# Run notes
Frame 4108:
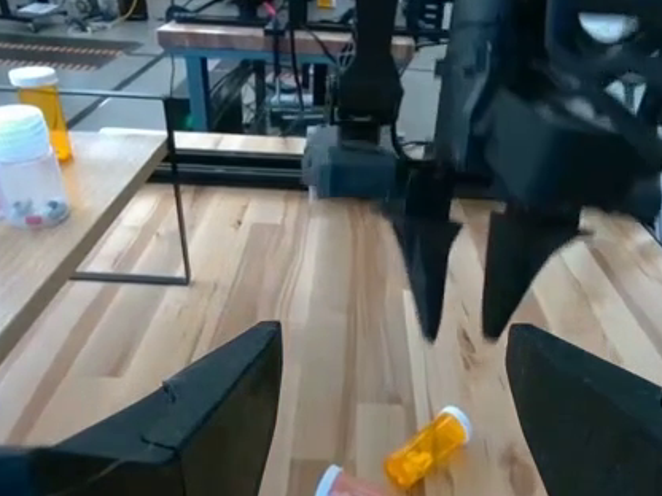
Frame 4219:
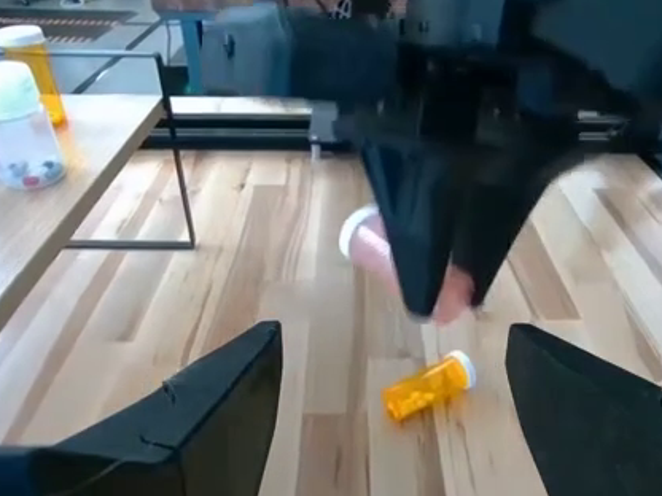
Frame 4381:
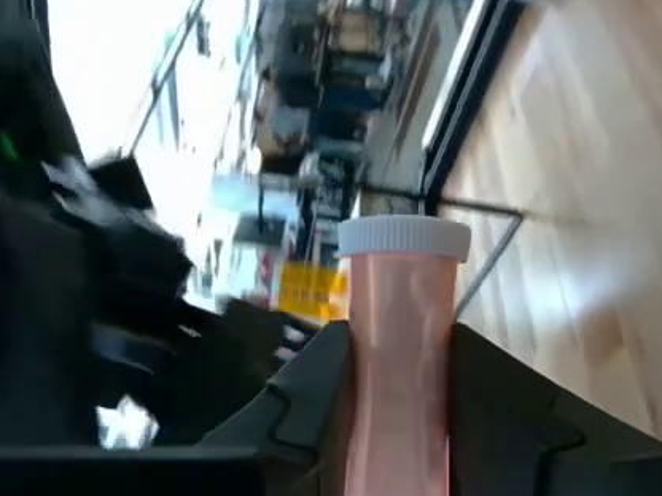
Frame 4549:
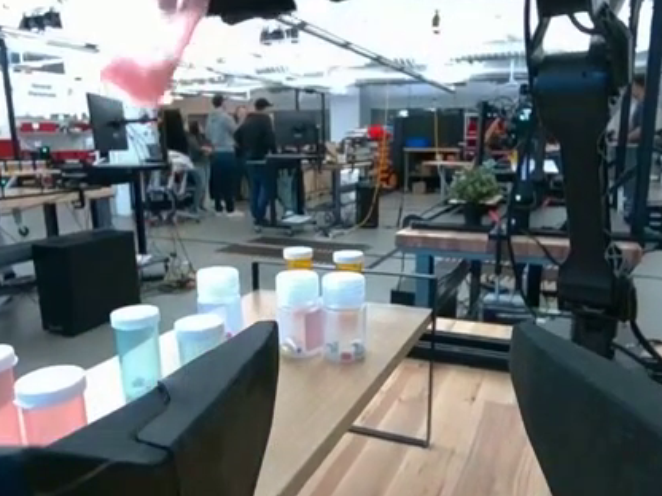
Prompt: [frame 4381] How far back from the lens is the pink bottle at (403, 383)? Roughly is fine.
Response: 9 centimeters

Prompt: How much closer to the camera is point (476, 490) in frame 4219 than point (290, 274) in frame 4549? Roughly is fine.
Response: 9 centimeters

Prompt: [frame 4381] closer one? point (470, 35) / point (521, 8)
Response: point (521, 8)

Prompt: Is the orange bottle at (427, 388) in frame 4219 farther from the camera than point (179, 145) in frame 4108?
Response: no

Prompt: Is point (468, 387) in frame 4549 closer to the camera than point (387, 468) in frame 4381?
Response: no

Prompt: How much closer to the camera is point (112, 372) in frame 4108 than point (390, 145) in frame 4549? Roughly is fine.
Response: 461 centimeters

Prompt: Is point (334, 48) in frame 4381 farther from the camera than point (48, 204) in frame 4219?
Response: yes

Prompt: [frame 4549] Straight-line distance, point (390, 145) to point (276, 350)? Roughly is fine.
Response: 505 centimeters

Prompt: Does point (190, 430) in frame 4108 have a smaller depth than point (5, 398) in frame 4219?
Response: yes

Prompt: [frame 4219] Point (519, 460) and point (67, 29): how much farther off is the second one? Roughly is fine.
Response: 350 centimeters

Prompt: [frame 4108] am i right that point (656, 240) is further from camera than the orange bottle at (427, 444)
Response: yes

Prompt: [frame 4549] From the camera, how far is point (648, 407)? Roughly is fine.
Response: 7 centimeters

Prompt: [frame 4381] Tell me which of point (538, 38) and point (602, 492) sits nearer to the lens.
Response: point (602, 492)

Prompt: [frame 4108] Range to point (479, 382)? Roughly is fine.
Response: 40 centimeters

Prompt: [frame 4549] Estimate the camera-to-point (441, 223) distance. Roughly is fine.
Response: 189 centimeters

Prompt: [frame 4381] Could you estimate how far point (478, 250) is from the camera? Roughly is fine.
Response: 55 centimeters

